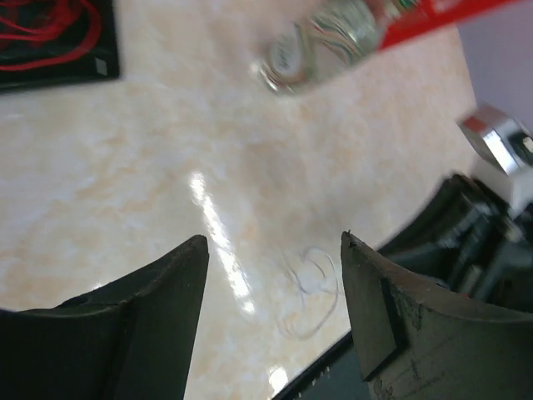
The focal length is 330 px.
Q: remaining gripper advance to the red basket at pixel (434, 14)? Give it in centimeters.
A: Looks like 29.2 cm.
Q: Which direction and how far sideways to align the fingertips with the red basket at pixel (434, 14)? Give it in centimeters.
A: Maybe 17.0 cm to the right.
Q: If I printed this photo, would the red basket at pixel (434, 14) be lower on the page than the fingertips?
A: No.
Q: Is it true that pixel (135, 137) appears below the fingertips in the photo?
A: No.
